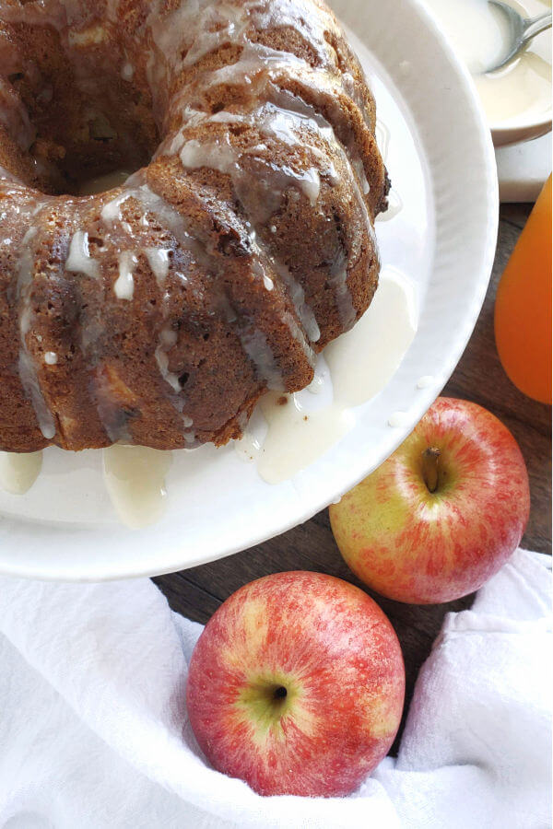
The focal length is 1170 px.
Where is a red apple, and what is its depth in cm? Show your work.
Position in the image: (296, 686)
Edges: (281, 793), (312, 574)
Apparent size = √((312 - 281)² + (793 - 574)²) = 221 px
True size ≈ 7.4 cm
Distance from the camera = focal length · true size / apparent size = 1170 · 7.4 / 221 = 39.2 cm
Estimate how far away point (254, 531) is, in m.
0.35
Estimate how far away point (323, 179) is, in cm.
32.9
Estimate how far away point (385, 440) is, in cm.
35.6
